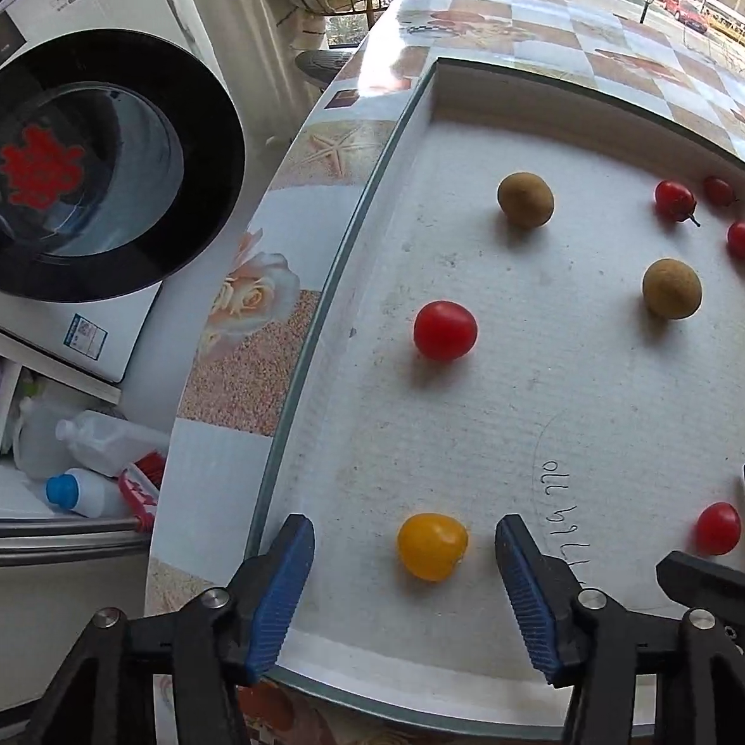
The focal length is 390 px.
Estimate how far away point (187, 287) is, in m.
0.80
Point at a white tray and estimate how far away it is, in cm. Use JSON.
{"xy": [463, 116], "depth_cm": 17.5}
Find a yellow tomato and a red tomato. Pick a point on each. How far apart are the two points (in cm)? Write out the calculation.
Yellow tomato: pixel (432, 546), depth ~ 11.2 cm
Red tomato: pixel (445, 329), depth ~ 12.6 cm
Gap across the image ~ 6.7 cm
Depth gap = 12.6 - 11.2 = 1.4 cm
Straight-line distance = sqrt(gap across the image**2 + depth gap**2) = sqrt(6.7**2 + 1.4**2) = 6.8 cm
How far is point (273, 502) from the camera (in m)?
0.11
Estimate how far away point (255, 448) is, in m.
0.14
